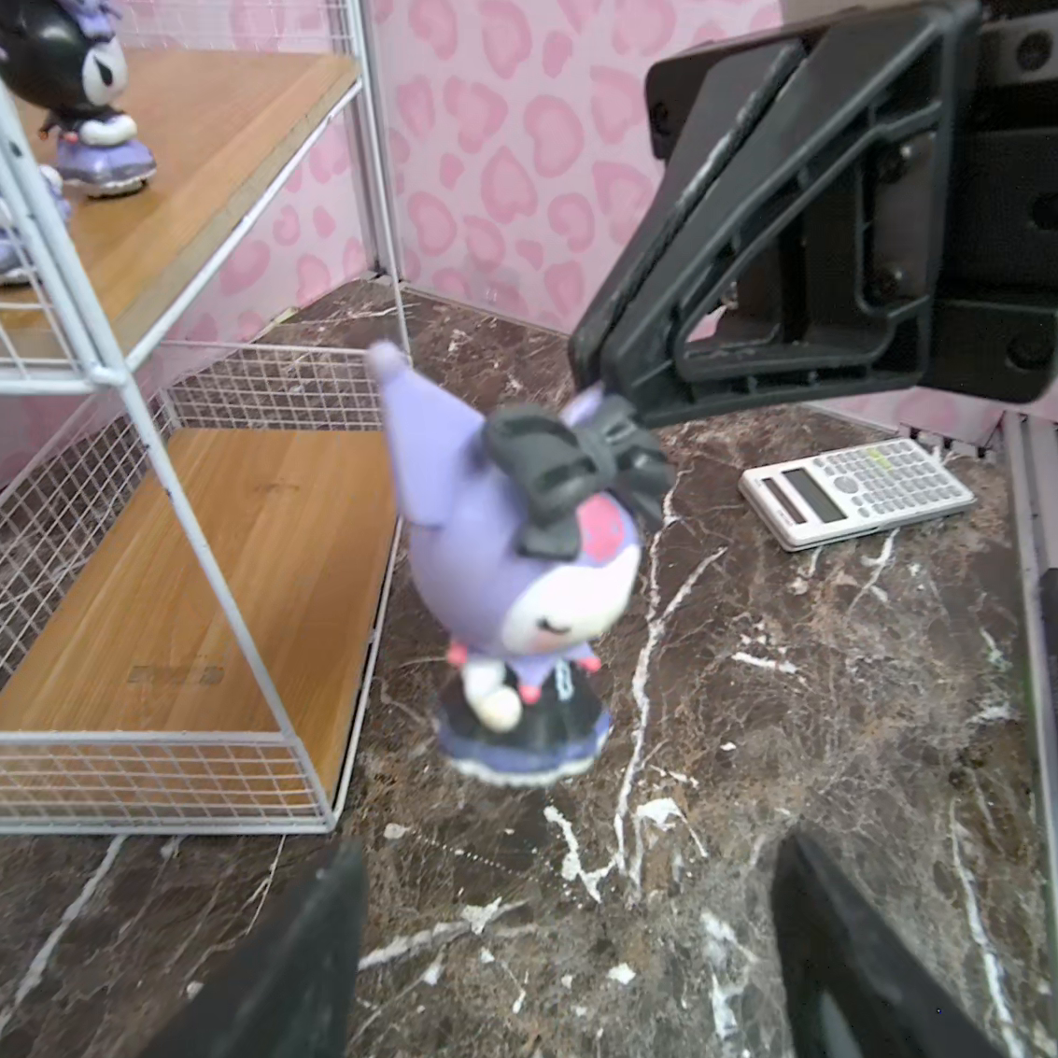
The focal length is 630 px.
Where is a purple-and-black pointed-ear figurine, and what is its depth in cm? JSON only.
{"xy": [527, 487], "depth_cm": 8.0}
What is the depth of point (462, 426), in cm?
8.5
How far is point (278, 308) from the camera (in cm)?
70.0
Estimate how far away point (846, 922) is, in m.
0.075
